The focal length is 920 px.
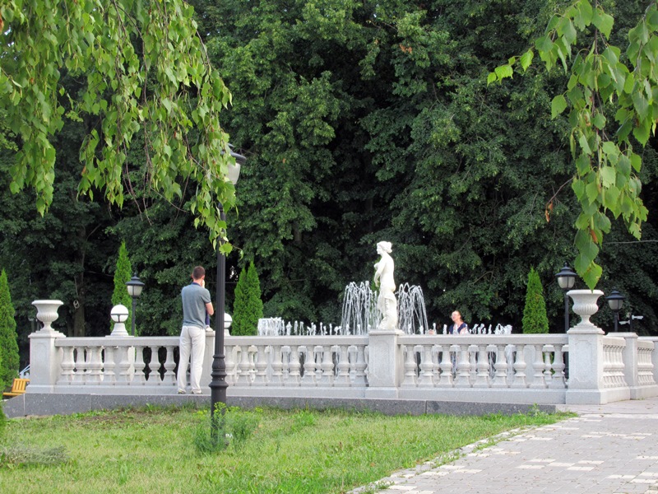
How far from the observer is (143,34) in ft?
23.0

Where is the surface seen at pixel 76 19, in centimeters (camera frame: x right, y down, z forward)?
(-175, -157, 632)

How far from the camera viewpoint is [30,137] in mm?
6527

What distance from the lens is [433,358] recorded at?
593 inches

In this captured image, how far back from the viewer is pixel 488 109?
29.9m

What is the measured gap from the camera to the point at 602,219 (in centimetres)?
413

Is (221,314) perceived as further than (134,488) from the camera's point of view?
Yes

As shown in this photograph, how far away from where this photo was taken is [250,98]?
106 feet

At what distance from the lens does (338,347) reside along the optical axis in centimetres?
1544

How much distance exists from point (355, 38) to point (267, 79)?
3.41 m

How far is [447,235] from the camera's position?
97.9 feet

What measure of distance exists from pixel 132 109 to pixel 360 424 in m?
6.72

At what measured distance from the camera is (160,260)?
33844 millimetres

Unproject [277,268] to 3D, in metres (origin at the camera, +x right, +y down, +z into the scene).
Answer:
(-1.80, 0.76, 32.09)

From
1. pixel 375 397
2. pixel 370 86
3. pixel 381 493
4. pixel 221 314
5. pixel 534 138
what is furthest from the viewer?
pixel 370 86

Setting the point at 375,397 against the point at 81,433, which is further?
the point at 375,397

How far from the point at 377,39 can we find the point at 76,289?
17.3 meters

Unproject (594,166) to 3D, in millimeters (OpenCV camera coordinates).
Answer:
(1276, -386, 4406)

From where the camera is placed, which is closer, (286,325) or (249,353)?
(249,353)

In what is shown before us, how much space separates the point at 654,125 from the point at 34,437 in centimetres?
987

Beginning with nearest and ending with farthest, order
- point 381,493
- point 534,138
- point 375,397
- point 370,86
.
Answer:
point 381,493 → point 375,397 → point 534,138 → point 370,86

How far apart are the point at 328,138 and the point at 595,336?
18.8 metres

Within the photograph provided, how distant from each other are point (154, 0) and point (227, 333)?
12.1m
